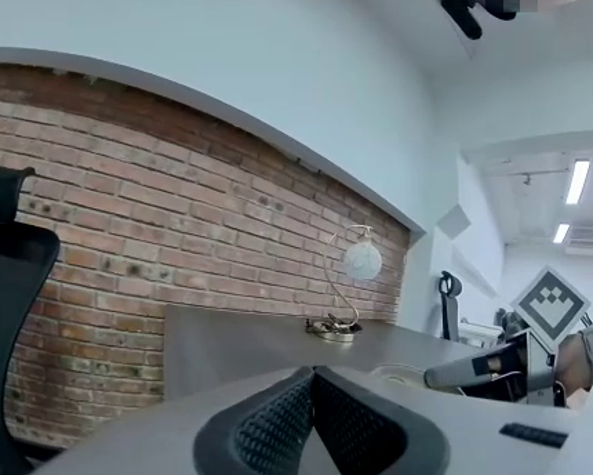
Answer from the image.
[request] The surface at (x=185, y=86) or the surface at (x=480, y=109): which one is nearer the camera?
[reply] The surface at (x=185, y=86).
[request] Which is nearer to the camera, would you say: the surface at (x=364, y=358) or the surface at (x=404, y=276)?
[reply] The surface at (x=364, y=358).
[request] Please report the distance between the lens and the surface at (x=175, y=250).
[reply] Around 0.652 meters.
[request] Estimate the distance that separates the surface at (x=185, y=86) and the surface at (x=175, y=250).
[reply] Around 0.536 meters.
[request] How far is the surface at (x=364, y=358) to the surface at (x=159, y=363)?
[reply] Around 0.681 meters.
